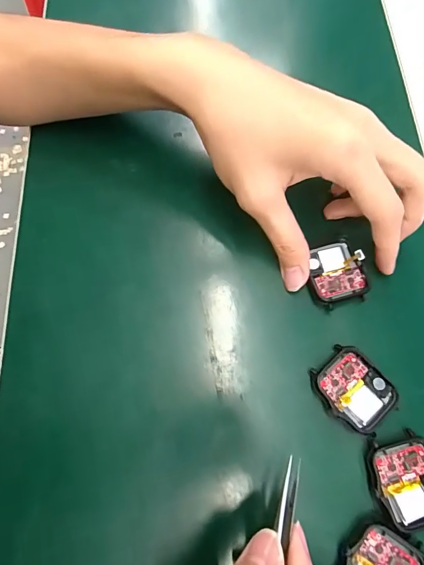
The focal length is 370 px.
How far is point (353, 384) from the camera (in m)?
0.217
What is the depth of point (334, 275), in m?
0.238
